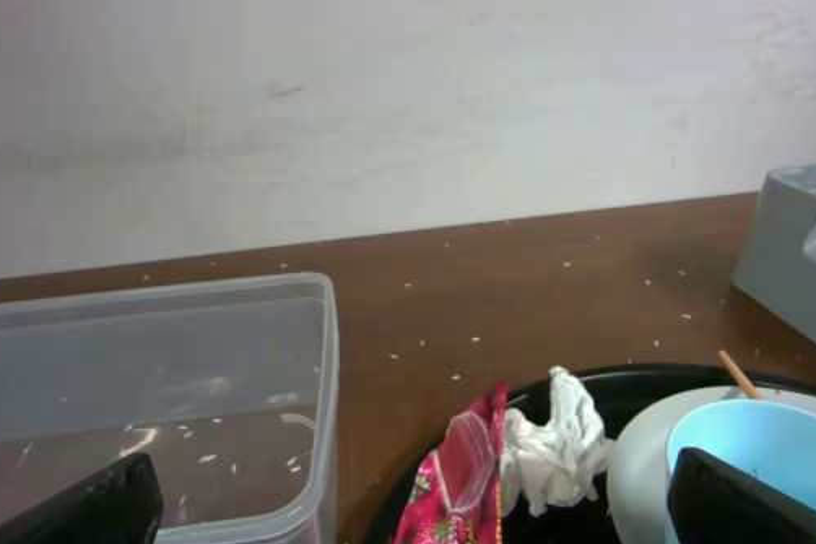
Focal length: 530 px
Question: Left or right of the claw is the light-blue cup located at (x=777, y=440)?
Answer: right

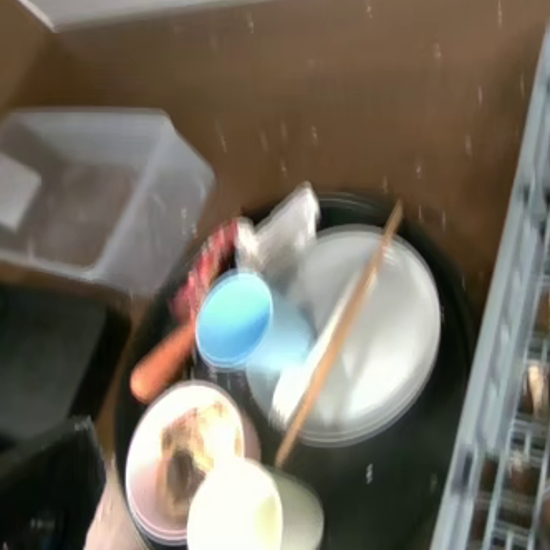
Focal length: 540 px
Question: Left or right of the claw is the light-blue cup located at (x=280, y=333)?
Answer: left

